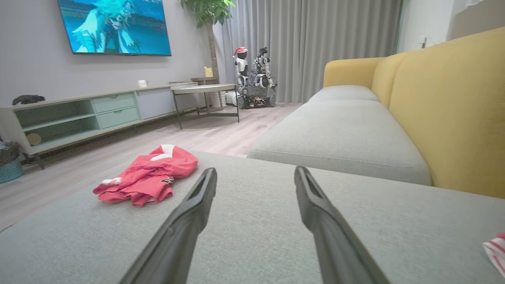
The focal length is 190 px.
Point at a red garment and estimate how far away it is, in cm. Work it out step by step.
Position in the image: (148, 177)
Edge pixels: (116, 202), (188, 152)
Size in pixels = √((188 - 116)² + (202 - 152)²) = 88 px
Actual size ≈ 20.2 cm
Distance from the camera = focal length · actual size / size in pixels = 190 · 20.2 / 88 = 43.6 cm
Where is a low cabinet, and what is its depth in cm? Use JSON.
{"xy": [78, 114], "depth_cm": 177.3}
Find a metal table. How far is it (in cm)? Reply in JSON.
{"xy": [204, 90], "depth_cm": 218.7}
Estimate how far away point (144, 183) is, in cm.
36.9
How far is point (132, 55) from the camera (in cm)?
227.6
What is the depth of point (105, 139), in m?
2.170
